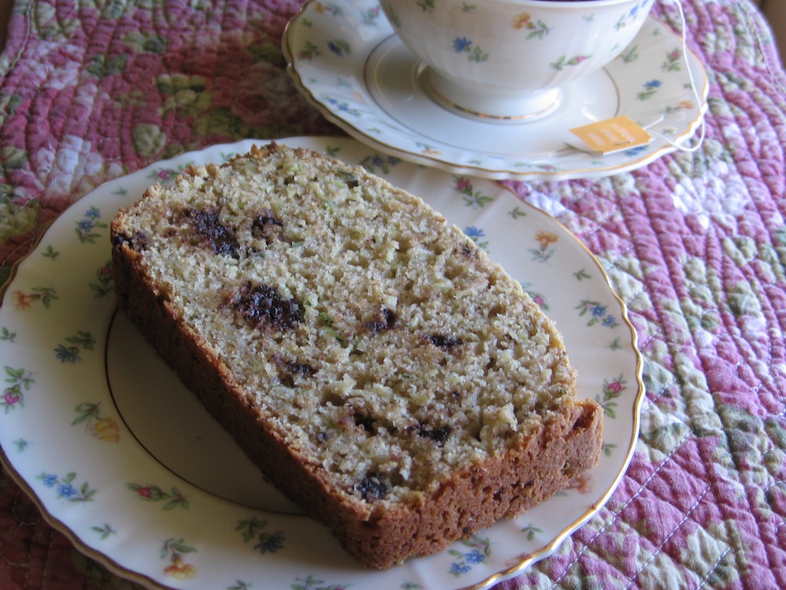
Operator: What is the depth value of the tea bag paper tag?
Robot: ~37.6 cm
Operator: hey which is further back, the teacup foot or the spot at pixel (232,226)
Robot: the teacup foot
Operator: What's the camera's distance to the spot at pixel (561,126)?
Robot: ~38.8 cm
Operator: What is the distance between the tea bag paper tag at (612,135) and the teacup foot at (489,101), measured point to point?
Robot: ~4.3 cm
